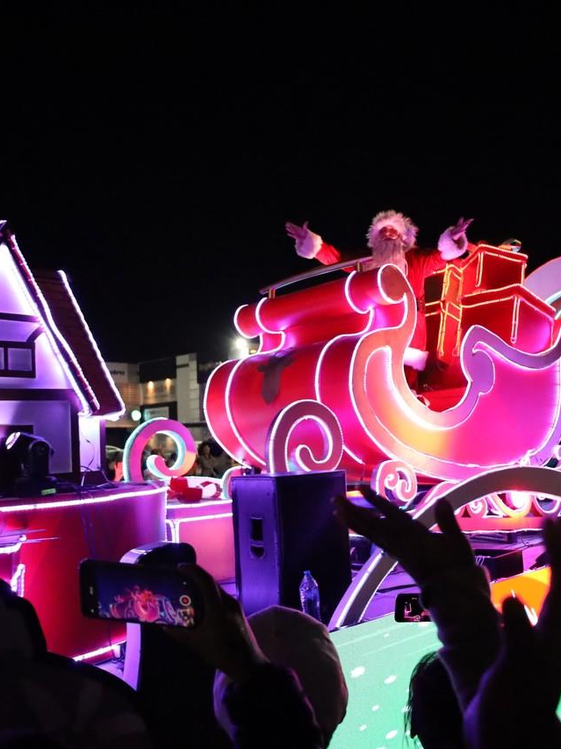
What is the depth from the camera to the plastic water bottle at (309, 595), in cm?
415.2
